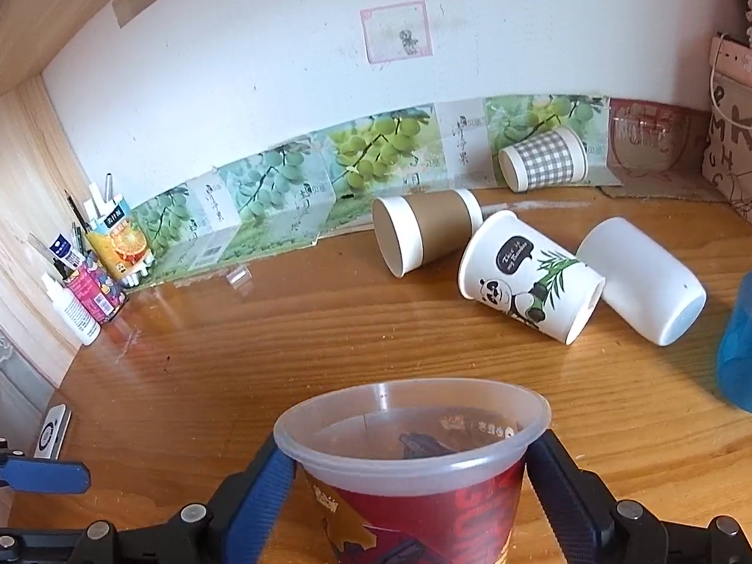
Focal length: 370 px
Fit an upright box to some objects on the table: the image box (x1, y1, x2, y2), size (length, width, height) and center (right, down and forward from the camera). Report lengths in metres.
1. panda paper cup: [458, 211, 605, 345]; [0.088, 0.049, 0.067]; [0.103, 0.005, 0.231] m

